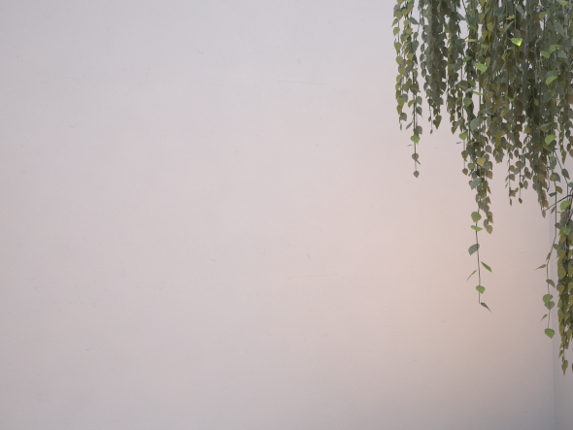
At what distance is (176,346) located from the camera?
3.82 m

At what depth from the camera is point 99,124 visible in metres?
3.82

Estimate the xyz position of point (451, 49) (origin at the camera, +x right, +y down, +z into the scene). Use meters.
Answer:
(0.42, -0.46, 2.32)

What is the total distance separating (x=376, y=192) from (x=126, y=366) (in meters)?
1.32

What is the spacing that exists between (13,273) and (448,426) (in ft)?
6.48

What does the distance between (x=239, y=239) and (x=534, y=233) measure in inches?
60.0

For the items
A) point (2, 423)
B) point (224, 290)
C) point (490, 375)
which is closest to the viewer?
point (2, 423)

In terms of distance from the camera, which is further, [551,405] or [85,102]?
[551,405]

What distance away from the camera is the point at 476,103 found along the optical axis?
4.31 metres

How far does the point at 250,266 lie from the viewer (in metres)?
3.93

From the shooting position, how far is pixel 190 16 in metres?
3.96

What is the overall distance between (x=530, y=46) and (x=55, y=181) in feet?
7.27

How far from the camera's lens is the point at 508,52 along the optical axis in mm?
1860

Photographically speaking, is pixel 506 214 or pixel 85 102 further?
pixel 506 214

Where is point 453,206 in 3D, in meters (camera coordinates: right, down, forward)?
(0.79, -0.06, 4.22)

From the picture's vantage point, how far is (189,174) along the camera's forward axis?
3.90m

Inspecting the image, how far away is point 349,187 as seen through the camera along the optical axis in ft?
13.4

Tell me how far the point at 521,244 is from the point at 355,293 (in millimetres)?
953

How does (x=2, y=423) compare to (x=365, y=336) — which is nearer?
(x=2, y=423)

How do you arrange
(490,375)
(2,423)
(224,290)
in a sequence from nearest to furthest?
(2,423)
(224,290)
(490,375)

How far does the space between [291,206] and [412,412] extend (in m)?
1.15

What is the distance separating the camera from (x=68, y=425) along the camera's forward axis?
368cm

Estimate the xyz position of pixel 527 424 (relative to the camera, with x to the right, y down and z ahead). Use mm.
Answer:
(1230, 1116, 4246)
